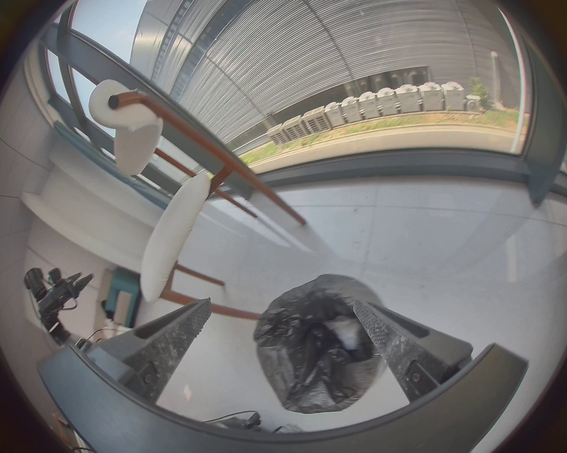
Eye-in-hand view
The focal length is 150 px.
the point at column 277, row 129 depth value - 63.3 centimetres
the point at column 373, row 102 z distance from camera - 36.5 centimetres
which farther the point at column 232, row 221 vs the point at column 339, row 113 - the point at column 232, row 221
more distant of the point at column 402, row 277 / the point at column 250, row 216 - the point at column 250, row 216
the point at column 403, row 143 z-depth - 43.4 centimetres
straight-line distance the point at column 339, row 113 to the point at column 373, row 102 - 12.9 centimetres
